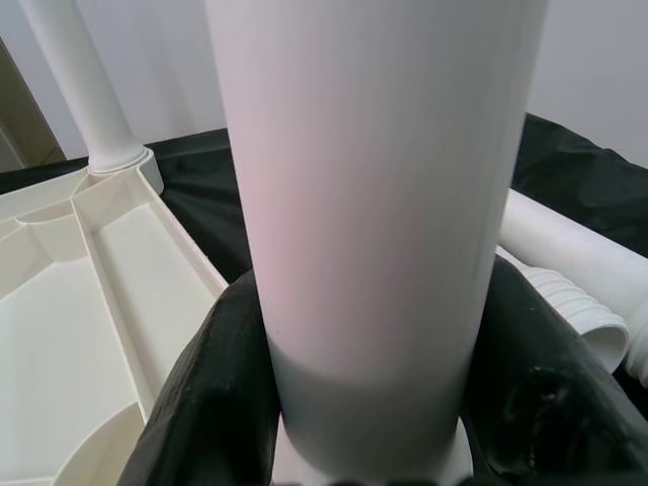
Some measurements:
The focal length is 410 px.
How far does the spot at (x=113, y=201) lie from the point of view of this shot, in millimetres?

About 363 millimetres.

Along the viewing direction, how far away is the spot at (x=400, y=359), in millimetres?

About 56 millimetres.

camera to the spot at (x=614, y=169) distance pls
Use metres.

About 0.310 metres.

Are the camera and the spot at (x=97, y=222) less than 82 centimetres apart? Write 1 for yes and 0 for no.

1

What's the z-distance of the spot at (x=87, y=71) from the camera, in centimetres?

About 33.8 centimetres.

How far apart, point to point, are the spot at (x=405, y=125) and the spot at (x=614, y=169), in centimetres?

About 34.0 centimetres.

